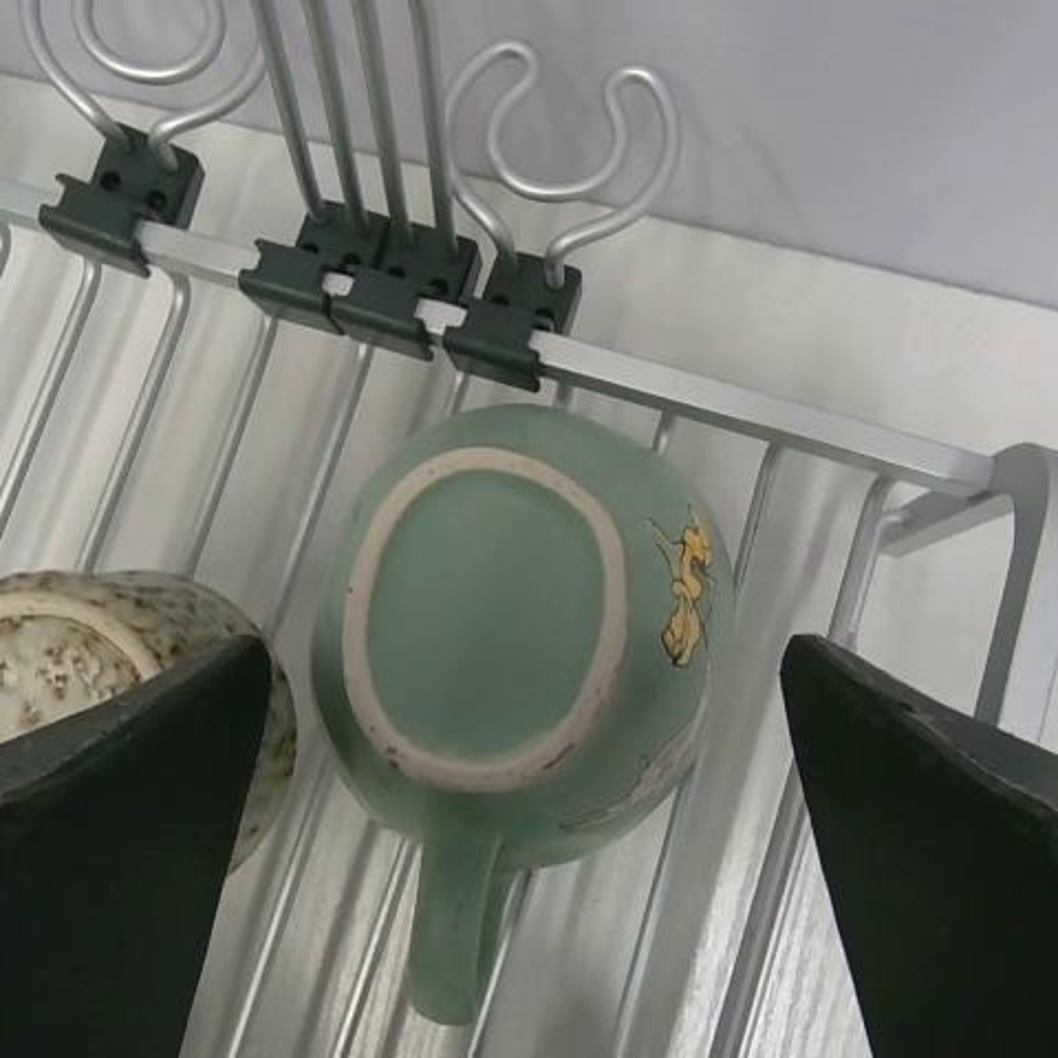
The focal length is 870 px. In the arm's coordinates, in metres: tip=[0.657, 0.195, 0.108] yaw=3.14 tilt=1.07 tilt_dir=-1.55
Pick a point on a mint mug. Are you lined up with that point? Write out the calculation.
Mint mug: pixel (525, 622)
Going straight down, the gripper lands at: (524, 653)
Gap right in the picture: about 0.001 m
Gap up in the picture: about 0.003 m
Picture right, in the arm's axes = (cos(yaw), sin(yaw)) = (cos(3.14), sin(3.14)) = (-1.000, 0.002)
Picture up, in the arm's axes = (-sin(yaw), cos(yaw)) = (-0.002, -1.000)
Move = gap right * picture right + gap up * picture up = 0.001 * (-1.000, 0.002) + 0.003 * (-0.002, -1.000) = (-0.001, -0.003) m
Goal = tip + move = (0.657, 0.195) + (-0.001, -0.003) = (0.656, 0.192) m
Length of the move = sqrt((-0.001)^2 + (-0.003)^2) = 0.003 m
Lined up (within 0.02 m)? 0.003 < 0.02, so yes
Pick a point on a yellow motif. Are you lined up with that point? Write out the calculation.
Yellow motif: pixel (691, 552)
Going straight down, the gripper lands at: (524, 653)
Gap right in the picture: about 0.028 m
Gap up in the picture: about 0.016 m
Picture right, in the arm's axes = (cos(yaw), sin(yaw)) = (cos(3.14), sin(3.14)) = (-1.000, 0.002)
Picture up, in the arm's axes = (-sin(yaw), cos(yaw)) = (-0.002, -1.000)
Move = gap right * picture right + gap up * picture up = 0.028 * (-1.000, 0.002) + 0.016 * (-0.002, -1.000) = (-0.028, -0.016) m
Goal = tip + move = (0.657, 0.195) + (-0.028, -0.016) = (0.629, 0.179) m
Length of the move = sqrt((-0.028)^2 + (-0.016)^2) = 0.032 m
Lined up (within 0.02 m)? 0.032 >= 0.02, so no
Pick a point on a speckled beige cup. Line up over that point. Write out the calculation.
Speckled beige cup: pixel (20, 651)
Going straight down, the gripper lands at: (524, 653)
Gap right in the picture: about -0.090 m
Gap up in the picture: about 0.000 m
Picture right, in the arm's axes = (cos(yaw), sin(yaw)) = (cos(3.14), sin(3.14)) = (-1.000, 0.002)
Picture up, in the arm's axes = (-sin(yaw), cos(yaw)) = (-0.002, -1.000)
Move = gap right * picture right + gap up * picture up = -0.090 * (-1.000, 0.002) + 0.000 * (-0.002, -1.000) = (0.090, 0.000) m
Goal = tip + move = (0.657, 0.195) + (0.090, 0.000) = (0.747, 0.195) m
Length of the move = sqrt(0.090^2 + 0.000^2) = 0.090 m
Lined up already (within 0.02 m)? 0.090 >= 0.02, so no
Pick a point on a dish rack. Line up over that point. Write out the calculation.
Dish rack: pixel (1023, 483)
Going straight down, the gripper lands at: (524, 653)
Gap right in the picture: about 0.084 m
Gap up in the picture: about 0.027 m
Picture right, in the arm's axes = (cos(yaw), sin(yaw)) = (cos(3.14), sin(3.14)) = (-1.000, 0.002)
Picture up, in the arm's axes = (-sin(yaw), cos(yaw)) = (-0.002, -1.000)
Move = gap right * picture right + gap up * picture up = 0.084 * (-1.000, 0.002) + 0.027 * (-0.002, -1.000) = (-0.084, -0.027) m
Goal = tip + move = (0.657, 0.195) + (-0.084, -0.027) = (0.573, 0.168) m
Length of the move = sqrt((-0.084)^2 + (-0.027)^2) = 0.088 m
Lined up already (within 0.02 m)? 0.088 >= 0.02, so no
